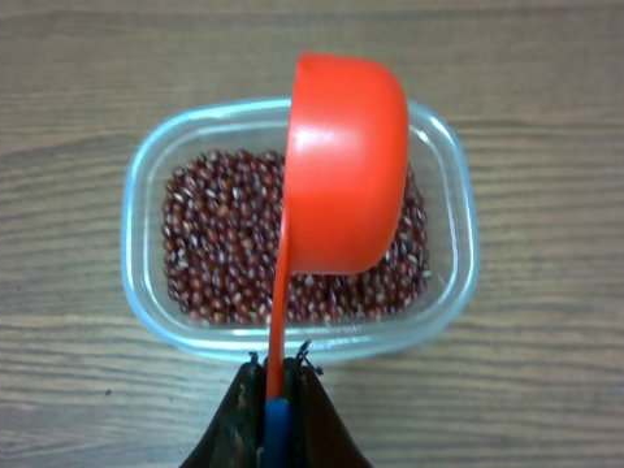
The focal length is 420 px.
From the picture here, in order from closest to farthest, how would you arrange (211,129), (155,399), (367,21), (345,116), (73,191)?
(345,116)
(211,129)
(155,399)
(73,191)
(367,21)

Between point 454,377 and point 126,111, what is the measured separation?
26.6 cm

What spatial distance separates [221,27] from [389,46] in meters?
0.117

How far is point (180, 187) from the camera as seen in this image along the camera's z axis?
0.212 m

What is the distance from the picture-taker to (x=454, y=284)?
186 millimetres

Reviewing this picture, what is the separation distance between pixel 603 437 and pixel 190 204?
10.00 inches

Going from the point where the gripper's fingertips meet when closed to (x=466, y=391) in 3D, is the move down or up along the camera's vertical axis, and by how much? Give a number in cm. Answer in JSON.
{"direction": "down", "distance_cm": 5.4}

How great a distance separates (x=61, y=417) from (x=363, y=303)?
18.8 cm

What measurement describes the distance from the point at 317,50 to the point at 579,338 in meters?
0.240

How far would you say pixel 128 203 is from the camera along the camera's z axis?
0.187 metres

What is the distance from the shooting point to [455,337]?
248mm

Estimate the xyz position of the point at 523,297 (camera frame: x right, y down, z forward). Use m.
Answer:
(0.123, 0.037, 0.252)

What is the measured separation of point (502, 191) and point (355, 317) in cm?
12.7

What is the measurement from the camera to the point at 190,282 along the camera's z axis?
0.205 m

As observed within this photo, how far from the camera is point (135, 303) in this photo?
6.97 inches

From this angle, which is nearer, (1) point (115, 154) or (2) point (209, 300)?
(2) point (209, 300)

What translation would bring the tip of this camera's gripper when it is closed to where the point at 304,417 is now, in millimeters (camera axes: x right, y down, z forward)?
(4, -5, -27)

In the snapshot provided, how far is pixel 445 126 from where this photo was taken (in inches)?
7.67

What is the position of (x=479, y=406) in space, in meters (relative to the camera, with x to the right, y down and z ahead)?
(0.093, 0.096, 0.240)

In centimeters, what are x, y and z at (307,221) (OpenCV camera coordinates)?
(-0.1, -0.3, 9.7)

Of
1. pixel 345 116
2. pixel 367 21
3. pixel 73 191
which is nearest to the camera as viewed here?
pixel 345 116

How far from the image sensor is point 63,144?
27.3 cm

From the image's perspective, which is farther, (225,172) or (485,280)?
(485,280)

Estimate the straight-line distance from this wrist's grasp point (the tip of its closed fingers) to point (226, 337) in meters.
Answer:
0.092

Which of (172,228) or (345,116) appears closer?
(345,116)

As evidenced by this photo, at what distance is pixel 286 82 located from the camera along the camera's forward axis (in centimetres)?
28.2

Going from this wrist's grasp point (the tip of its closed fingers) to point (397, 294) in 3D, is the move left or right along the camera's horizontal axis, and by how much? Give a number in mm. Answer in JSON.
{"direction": "right", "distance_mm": 48}
